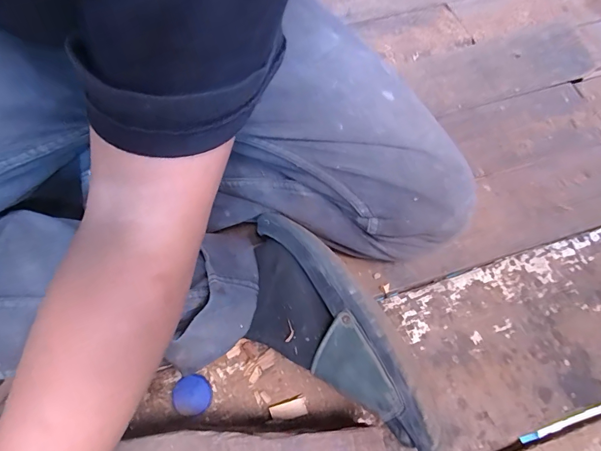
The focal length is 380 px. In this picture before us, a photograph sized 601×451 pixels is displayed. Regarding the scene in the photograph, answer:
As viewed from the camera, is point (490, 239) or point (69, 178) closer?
point (69, 178)

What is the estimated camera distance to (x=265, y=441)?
0.301 metres

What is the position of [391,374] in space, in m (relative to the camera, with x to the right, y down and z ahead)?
(0.072, 0.120, 0.314)

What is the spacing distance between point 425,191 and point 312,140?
0.368ft

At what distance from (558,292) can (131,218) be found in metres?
0.487

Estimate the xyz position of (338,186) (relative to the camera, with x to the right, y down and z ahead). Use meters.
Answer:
(0.034, -0.036, 0.356)

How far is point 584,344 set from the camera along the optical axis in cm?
44.8

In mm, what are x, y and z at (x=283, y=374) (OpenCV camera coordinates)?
(-19, 158, 404)

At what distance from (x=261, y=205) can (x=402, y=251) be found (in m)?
0.151

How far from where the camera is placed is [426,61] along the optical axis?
623 millimetres

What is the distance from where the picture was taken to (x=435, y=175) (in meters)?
0.358

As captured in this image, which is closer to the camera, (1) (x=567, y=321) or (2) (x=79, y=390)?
(2) (x=79, y=390)

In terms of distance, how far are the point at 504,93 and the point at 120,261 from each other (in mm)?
596

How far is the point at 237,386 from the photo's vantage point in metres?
0.395

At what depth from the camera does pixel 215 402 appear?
38.6 cm

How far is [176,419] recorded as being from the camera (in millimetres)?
374

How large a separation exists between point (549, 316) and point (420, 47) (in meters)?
0.440

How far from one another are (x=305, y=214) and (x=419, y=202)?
109mm

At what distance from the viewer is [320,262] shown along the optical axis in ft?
1.189

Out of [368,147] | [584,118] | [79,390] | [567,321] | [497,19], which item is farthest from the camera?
[497,19]

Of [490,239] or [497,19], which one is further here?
[497,19]

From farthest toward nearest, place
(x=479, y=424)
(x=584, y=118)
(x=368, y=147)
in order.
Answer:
(x=584, y=118)
(x=479, y=424)
(x=368, y=147)

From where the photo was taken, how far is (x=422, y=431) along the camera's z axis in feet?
0.989
